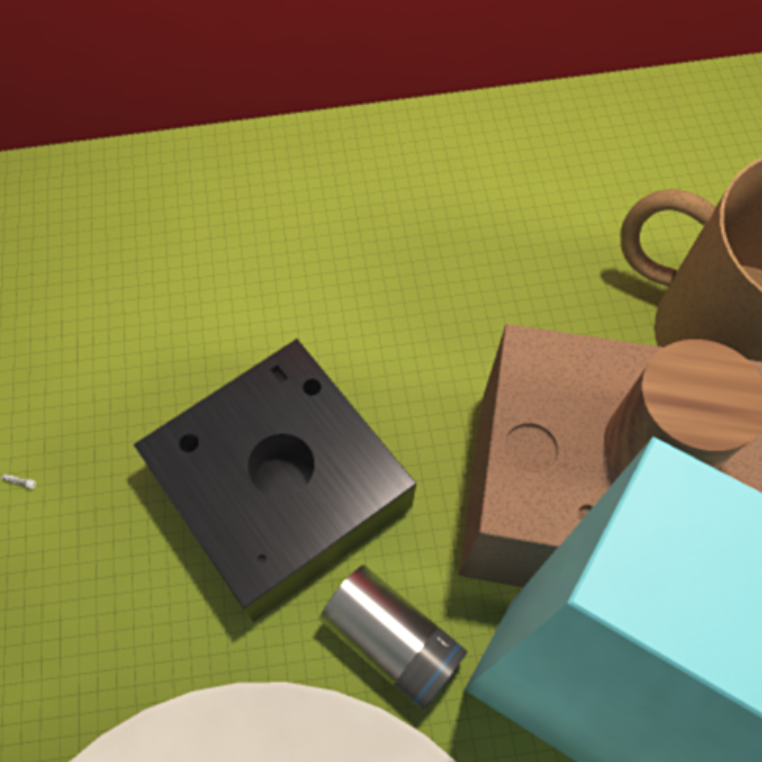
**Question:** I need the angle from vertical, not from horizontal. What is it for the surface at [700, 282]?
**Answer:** 0 degrees.

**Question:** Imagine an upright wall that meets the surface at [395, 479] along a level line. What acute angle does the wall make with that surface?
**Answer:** 90 degrees.

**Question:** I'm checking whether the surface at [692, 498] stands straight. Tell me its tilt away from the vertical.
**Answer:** 90 degrees.

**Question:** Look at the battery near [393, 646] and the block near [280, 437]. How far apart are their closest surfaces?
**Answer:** 1.3 centimetres.

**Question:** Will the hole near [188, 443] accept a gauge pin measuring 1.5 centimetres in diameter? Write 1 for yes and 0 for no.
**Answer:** 0

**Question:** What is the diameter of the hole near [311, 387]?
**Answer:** 0.9 centimetres.

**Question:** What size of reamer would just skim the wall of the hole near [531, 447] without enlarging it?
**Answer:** 2.2 centimetres.

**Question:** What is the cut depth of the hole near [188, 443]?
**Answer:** 1.6 centimetres.

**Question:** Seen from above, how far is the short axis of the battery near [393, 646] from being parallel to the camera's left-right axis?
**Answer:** 53 degrees.

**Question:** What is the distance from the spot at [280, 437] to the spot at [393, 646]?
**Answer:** 11.2 centimetres.

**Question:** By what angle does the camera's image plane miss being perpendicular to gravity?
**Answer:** 26 degrees.

